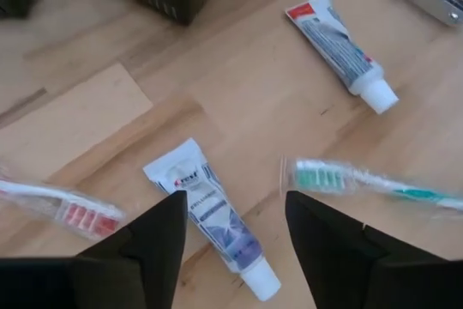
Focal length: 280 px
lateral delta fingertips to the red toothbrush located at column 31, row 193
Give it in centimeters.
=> left 11.5
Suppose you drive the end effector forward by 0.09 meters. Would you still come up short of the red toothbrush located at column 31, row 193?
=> No.
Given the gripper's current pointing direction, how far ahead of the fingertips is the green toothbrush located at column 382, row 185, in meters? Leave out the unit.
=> 0.067
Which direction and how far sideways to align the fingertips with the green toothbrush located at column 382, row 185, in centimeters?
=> right 10.1
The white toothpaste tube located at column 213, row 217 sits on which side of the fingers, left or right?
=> left
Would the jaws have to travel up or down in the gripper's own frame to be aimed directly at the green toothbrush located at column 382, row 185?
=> down
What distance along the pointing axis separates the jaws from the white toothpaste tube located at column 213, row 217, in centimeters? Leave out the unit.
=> 3.9
